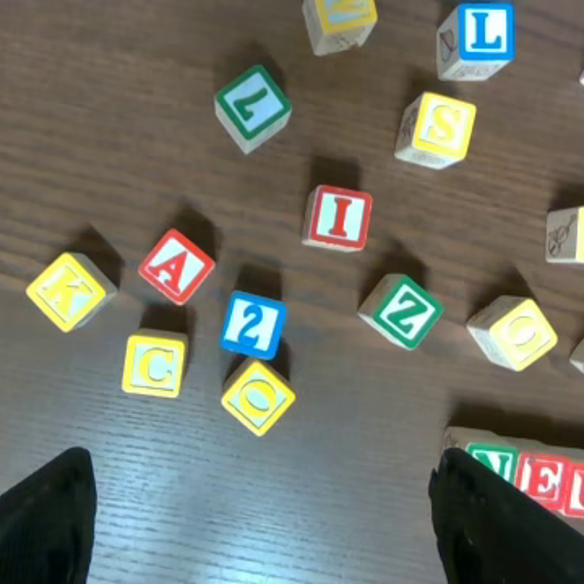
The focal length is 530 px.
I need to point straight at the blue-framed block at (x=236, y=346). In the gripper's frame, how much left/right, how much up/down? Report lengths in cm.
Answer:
In the gripper frame, pointing the fingers straight at the blue-framed block at (x=236, y=346) calls for a shift of 1.2 cm to the left and 7.4 cm down.
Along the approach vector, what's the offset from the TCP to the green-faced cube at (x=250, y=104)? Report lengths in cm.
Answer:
21.5 cm in the pointing direction.
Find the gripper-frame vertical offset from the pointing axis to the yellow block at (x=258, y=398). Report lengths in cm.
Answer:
In the tool frame, the vertical correction needed to align with the yellow block at (x=258, y=398) is 10.0 cm down.
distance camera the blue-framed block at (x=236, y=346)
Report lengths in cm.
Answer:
The camera is 27.5 cm from the blue-framed block at (x=236, y=346).
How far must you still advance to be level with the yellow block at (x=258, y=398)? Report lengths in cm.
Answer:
About 15.4 cm along the axis.
